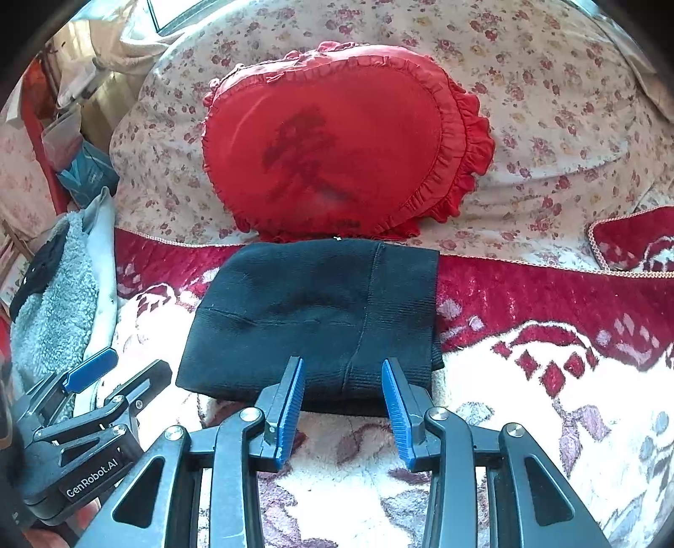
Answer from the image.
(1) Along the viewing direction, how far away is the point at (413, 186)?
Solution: 11.6 in.
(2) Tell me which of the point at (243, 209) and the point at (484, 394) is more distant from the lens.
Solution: The point at (243, 209).
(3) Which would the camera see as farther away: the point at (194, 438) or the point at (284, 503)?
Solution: The point at (284, 503).
